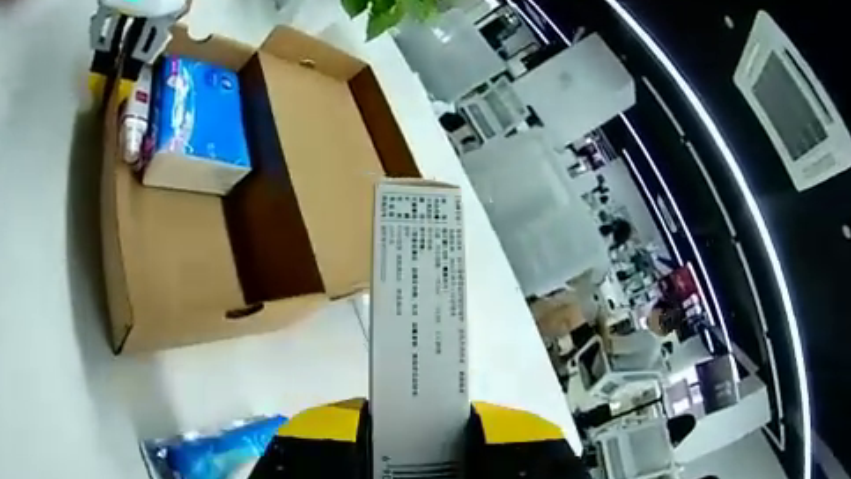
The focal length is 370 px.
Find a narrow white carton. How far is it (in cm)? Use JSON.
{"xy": [418, 296], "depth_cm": 9.9}
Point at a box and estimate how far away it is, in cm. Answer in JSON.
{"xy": [194, 150], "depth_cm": 27.9}
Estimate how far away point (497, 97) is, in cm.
310.4
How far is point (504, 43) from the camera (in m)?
4.750
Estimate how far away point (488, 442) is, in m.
0.082
